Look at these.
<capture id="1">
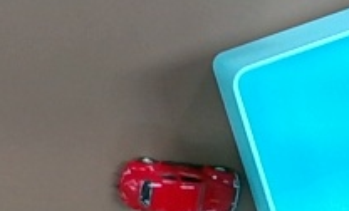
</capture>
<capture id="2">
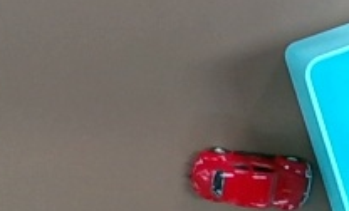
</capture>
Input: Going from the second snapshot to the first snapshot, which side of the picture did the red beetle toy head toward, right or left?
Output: Left
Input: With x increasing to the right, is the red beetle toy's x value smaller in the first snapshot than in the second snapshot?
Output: Yes
